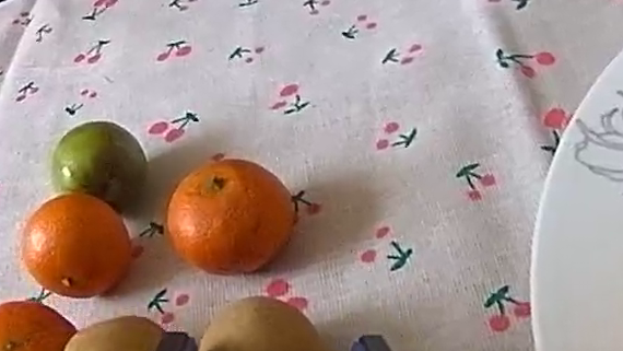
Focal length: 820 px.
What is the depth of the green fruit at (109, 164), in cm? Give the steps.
Actual size ≈ 2.9 cm
Endpoints: (55, 148), (146, 175)
Apparent size = √((146 − 55)² + (175 − 148)²) = 95 px
Depth = focal length × actual size ÷ apparent size = 820 × 2.9 ÷ 95 = 25.0 cm
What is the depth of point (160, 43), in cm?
31.5
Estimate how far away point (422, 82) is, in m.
0.238
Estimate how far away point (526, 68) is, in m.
0.226
